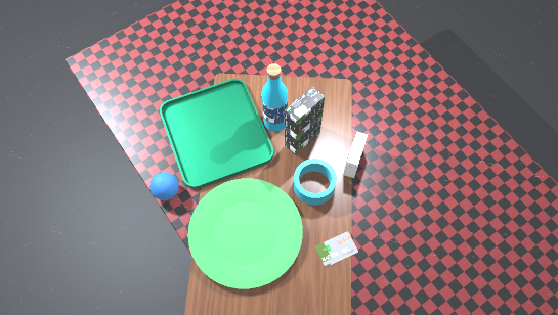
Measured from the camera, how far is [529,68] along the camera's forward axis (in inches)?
85.85

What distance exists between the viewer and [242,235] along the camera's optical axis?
1.224 metres

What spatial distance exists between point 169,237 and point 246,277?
0.788 meters

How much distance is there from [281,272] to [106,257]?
3.042ft

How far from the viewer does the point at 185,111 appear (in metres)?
1.364

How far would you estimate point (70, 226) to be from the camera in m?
1.917

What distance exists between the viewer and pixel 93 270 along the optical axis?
6.068ft

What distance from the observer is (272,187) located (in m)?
1.261

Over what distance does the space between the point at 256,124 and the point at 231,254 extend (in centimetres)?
33.9

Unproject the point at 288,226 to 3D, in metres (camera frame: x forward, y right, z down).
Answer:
(1.225, 0.021, 0.160)

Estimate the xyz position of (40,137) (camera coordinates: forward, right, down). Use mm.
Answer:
(2070, -924, -77)

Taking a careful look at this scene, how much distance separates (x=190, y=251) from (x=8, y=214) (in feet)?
3.540

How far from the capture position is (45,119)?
2104 millimetres

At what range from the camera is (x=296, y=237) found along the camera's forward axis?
121.0cm

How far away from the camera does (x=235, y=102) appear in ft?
4.507

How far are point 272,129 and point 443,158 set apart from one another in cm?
42.9

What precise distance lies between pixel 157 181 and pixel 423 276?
0.640m

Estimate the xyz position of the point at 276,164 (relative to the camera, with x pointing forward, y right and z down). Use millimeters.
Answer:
(1303, -5, 16)
